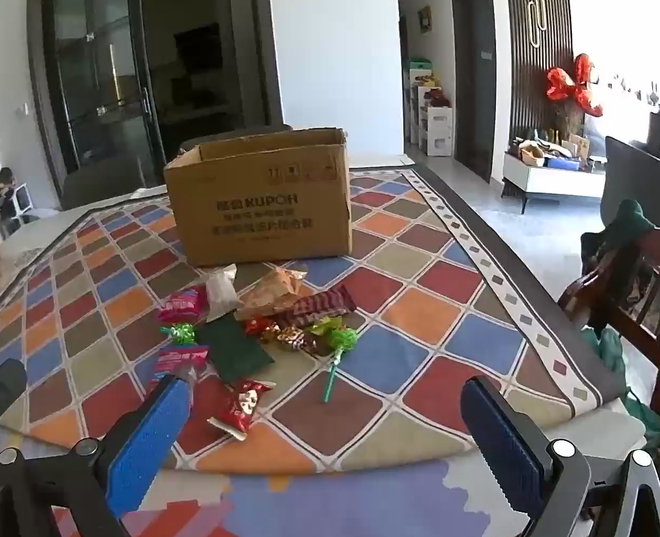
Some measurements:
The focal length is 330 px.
Relative to the camera, the spot at pixel x=525, y=107 sits at a depth of 2.07 m.
In camera coordinates, the spot at pixel x=81, y=380 has a depth of 0.27 m.
Looking through the camera, the spot at pixel x=178, y=425 is about 0.09 m away.
The 3D distance between the spot at pixel x=327, y=430 and the spot at pixel x=178, y=425 comes to 0.16 m.
The spot at pixel x=81, y=65 is at a depth of 1.26 m.
The spot at pixel x=327, y=430 is at a depth of 0.22 m.
The depth of the spot at pixel x=453, y=81 is 3.02 m.
The image puts the spot at pixel x=162, y=90 at a depth of 2.42 m.
